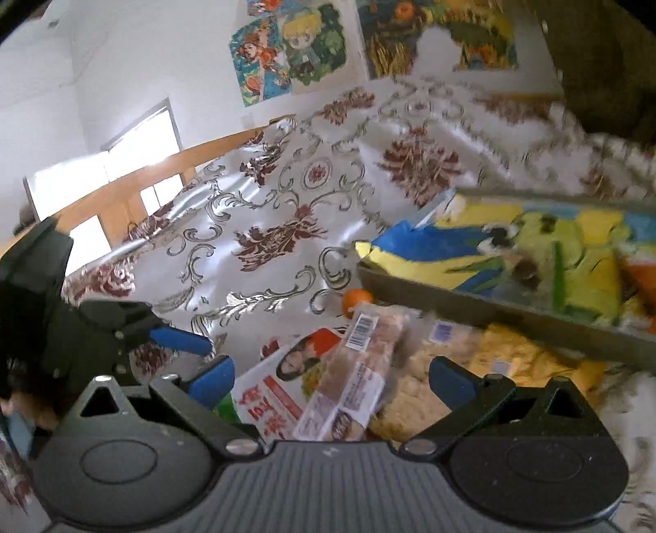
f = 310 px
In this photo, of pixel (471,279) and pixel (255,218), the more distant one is pixel (255,218).
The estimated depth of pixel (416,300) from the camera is 268 millimetres.
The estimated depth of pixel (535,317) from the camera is 185 millimetres.
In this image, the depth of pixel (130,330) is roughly 188 millimetres.
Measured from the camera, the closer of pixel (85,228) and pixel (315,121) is pixel (85,228).
